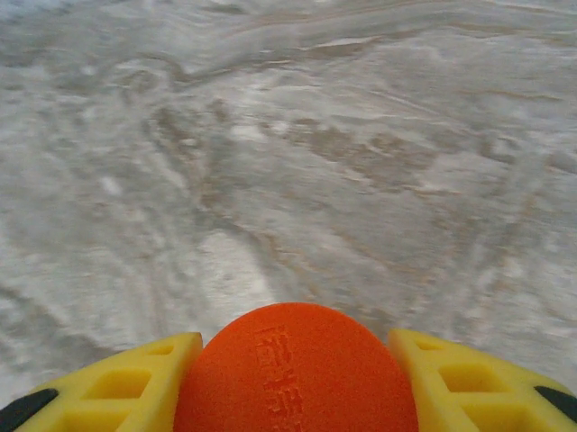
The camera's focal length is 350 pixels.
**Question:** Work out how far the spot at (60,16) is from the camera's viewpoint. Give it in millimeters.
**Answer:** Approx. 496 millimeters

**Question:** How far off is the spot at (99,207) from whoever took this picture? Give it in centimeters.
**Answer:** Approx. 35.2 centimeters

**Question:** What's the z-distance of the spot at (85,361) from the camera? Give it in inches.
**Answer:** Approx. 11.9 inches

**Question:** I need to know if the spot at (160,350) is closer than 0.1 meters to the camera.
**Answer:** Yes

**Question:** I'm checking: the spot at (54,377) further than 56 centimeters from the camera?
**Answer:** No

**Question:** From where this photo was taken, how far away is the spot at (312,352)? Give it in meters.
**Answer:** Approx. 0.074 meters

